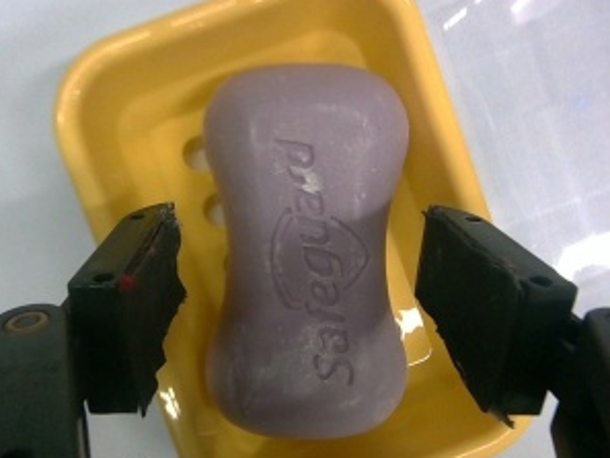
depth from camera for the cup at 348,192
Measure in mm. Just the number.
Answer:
not in frame
The surface at 202,333 vs the surface at 518,393: how much deeper into the scene is the first (mm)? Just the number.
Answer:
49
How far does the camera sit from the surface at 442,247 (mm)? Just the number.
Answer:
95
the depth at the purple soap bar at 307,245 (mm)? Just the number.
Answer:
96
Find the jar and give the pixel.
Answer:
can't see any jar
